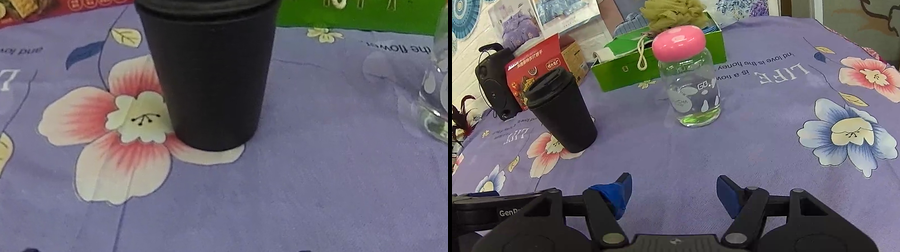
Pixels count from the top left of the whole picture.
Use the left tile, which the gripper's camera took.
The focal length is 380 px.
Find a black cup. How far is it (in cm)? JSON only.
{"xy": [208, 47], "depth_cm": 19.4}
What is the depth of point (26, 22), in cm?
45.5
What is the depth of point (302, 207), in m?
0.214
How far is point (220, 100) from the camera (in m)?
0.226
